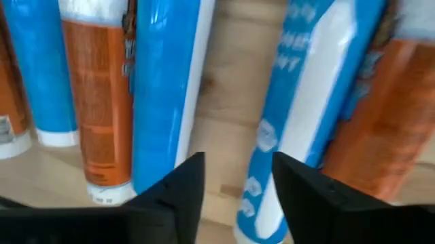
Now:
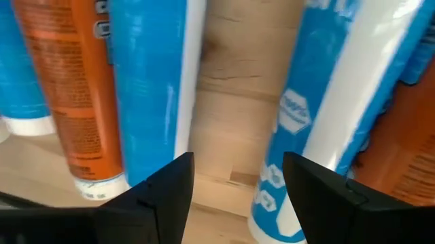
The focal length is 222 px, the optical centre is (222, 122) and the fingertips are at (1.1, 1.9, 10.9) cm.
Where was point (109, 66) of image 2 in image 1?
[130, 95]
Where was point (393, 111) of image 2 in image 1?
[337, 141]
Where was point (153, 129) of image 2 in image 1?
[159, 145]
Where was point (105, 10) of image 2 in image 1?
[132, 56]
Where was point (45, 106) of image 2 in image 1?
[73, 123]
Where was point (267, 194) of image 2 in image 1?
[248, 202]
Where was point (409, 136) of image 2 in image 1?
[348, 158]
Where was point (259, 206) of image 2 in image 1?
[241, 212]
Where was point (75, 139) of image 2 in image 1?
[95, 151]
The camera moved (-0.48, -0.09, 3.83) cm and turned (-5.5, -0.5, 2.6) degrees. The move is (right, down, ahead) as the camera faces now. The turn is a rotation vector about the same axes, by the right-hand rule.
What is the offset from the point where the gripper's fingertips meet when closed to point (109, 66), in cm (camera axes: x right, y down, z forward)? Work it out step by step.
In image 1: (130, 95)
Lens distortion: small
Without the rotation = (130, 95) rotated by (5.5, 0.5, -2.6) degrees = (129, 77)
Parallax in x = 129 - 109 = 20 px
Pixels from centre = 129 - 222 = -93 px
Depth = (focal length × move right - pixels from centre × move ahead) / parallax = (222 × (-0.48) - (-93) × 3.83) / 20 = (-106.56 - (-356.19)) / 20 = 249.63 / 20 = 12.5 cm
Right of the camera = (x - centre x) × depth / focal length = (109 - 222) × 12.5 / 222 = -6.4 cm
Down from the camera = (y - centre y) × depth / focal length = (66 - 122) × 12.5 / 222 = -3.2 cm
Offset = (right, down, depth) - fingertips = (-6.4, -3.2, 12.5) - (1.1, 1.9, 10.9) = (-7.5, -5.1, 1.6) cm
Between the fingers? no
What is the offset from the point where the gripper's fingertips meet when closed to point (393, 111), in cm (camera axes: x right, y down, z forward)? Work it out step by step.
In image 1: (337, 141)
Lens distortion: small
Without the rotation = (337, 141) rotated by (5.5, 0.5, -2.6) degrees = (339, 114)
Parallax in x = 339 - 393 = -54 px
Pixels from centre = 339 - 222 = 117 px
Depth = (focal length × move right - pixels from centre × move ahead) / parallax = (222 × (-0.48) - 117 × 3.83) / (-54) = (-106.56 - 448.11) / (-54) = -554.67 / (-54) = 10.3 cm
Right of the camera = (x - centre x) × depth / focal length = (393 - 222) × 10.3 / 222 = 7.9 cm
Down from the camera = (y - centre y) × depth / focal length = (111 - 122) × 10.3 / 222 = -0.5 cm
Offset = (right, down, depth) - fingertips = (7.9, -0.5, 10.3) - (1.1, 1.9, 10.9) = (6.8, -2.4, -0.6) cm
Between the fingers? no
